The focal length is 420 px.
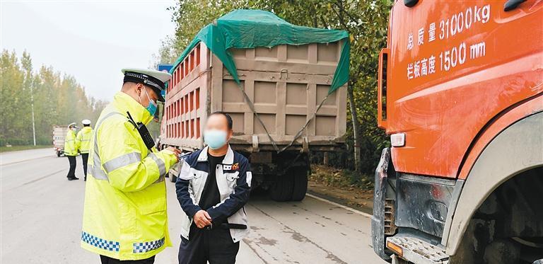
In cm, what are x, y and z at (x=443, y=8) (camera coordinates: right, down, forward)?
(99, -71, 241)

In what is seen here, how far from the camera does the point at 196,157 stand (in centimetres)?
275

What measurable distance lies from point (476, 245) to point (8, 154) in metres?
33.5

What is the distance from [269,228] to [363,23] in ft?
19.0

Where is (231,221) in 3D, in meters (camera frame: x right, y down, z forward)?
(-0.25, 0.57, 2.68)

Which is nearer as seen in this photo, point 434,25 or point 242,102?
point 434,25

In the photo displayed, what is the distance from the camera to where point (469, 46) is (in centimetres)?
217

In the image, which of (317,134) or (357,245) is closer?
(357,245)

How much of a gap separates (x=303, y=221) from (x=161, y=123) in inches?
327

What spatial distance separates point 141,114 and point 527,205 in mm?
2148

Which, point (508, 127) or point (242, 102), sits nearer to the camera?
point (508, 127)

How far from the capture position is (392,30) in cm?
308

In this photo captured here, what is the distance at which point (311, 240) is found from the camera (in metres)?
5.26

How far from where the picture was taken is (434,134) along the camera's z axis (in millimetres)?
2469

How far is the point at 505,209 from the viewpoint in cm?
226

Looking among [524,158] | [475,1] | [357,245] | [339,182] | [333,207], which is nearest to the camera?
[524,158]

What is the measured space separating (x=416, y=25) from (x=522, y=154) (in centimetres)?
122

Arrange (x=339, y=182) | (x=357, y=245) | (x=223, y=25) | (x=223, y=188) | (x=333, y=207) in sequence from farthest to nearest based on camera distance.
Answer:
(x=339, y=182)
(x=333, y=207)
(x=223, y=25)
(x=357, y=245)
(x=223, y=188)

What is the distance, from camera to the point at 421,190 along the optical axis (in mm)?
2588

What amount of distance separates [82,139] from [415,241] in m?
11.2

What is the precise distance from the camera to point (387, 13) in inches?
315

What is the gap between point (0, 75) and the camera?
45719mm

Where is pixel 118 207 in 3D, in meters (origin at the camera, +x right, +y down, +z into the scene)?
(-0.83, 0.41, 2.27)
